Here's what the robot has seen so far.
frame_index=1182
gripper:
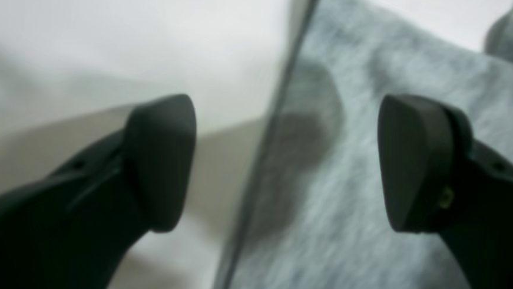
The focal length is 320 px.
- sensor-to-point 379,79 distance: 13 centimetres
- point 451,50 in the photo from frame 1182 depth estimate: 13 centimetres
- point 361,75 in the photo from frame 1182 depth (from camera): 13 centimetres
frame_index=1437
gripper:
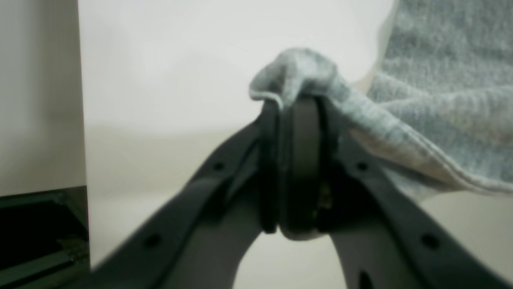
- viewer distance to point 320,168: 9 centimetres
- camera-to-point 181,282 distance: 6 centimetres
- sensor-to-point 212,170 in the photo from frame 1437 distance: 9 centimetres
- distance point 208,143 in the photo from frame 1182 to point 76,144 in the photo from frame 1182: 4 centimetres
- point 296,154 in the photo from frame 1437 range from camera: 9 centimetres
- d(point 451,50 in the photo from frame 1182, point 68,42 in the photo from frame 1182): 15 centimetres
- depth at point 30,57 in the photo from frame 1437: 45 centimetres
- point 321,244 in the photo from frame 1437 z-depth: 23 centimetres
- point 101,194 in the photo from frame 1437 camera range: 30 centimetres
